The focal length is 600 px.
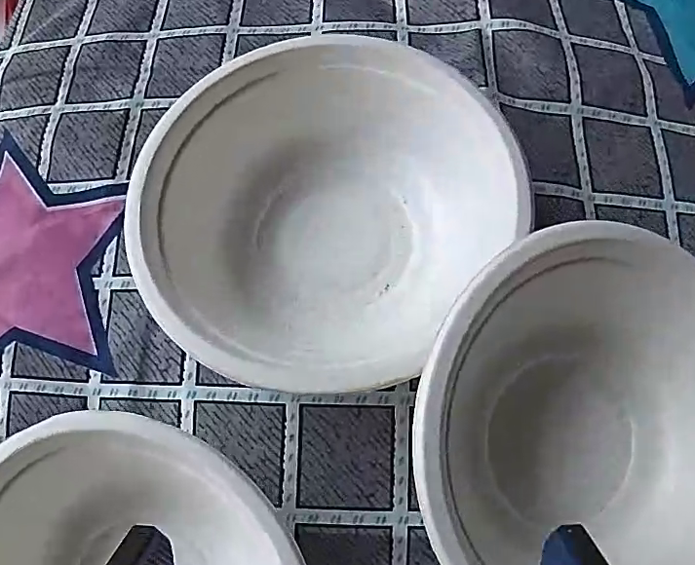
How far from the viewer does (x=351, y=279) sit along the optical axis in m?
0.23

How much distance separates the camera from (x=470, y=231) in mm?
208

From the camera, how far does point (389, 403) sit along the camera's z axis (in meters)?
0.21

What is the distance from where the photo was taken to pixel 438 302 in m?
0.21

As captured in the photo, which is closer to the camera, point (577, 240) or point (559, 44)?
point (577, 240)

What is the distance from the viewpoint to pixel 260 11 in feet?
0.89

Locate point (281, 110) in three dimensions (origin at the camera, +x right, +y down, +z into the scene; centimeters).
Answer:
(-2.6, -6.8, 22.9)

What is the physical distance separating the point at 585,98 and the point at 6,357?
278mm

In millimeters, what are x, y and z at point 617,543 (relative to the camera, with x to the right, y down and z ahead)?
(99, 93, 188)

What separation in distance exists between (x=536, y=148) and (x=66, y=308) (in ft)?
0.68

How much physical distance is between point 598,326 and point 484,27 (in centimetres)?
15.4

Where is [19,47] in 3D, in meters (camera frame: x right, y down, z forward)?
(-0.173, -0.132, 0.269)

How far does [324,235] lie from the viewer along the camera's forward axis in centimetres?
23.3

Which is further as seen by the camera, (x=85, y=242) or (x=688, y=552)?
(x=85, y=242)

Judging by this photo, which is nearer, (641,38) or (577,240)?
(577,240)

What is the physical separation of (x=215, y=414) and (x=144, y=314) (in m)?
0.05

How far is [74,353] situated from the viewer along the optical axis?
0.735 ft

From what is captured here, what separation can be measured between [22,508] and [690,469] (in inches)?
9.67

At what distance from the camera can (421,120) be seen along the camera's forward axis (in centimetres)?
22.0

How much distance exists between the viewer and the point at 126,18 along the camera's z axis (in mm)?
274

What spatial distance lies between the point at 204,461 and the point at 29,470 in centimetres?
6.7
